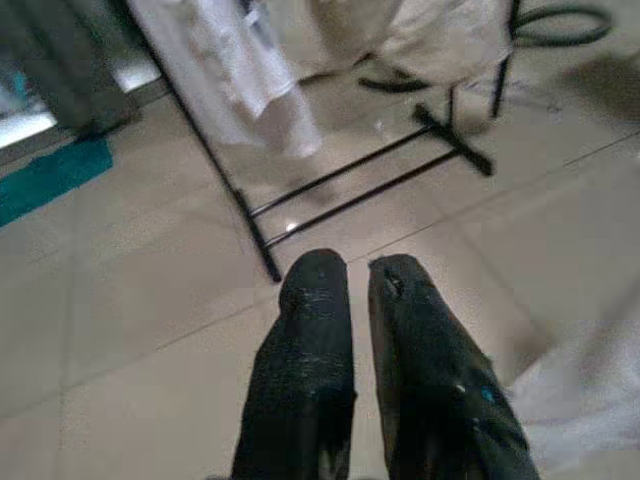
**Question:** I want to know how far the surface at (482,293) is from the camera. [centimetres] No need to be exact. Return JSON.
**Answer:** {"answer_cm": 93}

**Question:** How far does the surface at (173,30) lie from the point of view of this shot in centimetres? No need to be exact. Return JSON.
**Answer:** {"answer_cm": 77}

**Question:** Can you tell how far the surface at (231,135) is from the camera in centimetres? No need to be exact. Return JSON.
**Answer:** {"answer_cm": 96}

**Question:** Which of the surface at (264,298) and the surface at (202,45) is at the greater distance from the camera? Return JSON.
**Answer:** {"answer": "surface at (264,298)"}

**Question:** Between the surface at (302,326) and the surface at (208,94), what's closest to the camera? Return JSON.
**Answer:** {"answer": "surface at (302,326)"}

